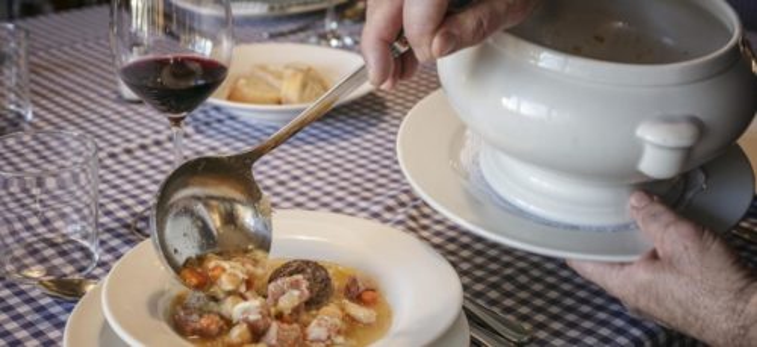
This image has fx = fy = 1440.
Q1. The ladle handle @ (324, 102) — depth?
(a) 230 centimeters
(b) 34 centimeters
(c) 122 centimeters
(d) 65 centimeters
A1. (c)

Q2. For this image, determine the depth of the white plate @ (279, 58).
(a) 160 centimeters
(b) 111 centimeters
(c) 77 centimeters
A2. (a)

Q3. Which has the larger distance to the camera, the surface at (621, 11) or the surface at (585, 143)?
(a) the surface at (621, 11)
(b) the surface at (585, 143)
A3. (a)

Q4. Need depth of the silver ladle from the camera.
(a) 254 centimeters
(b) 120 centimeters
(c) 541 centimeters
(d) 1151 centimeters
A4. (b)

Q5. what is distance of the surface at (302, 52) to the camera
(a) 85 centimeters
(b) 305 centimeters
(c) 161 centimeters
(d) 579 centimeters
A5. (c)

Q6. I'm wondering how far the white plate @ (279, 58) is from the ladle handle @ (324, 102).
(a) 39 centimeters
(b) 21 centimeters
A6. (a)

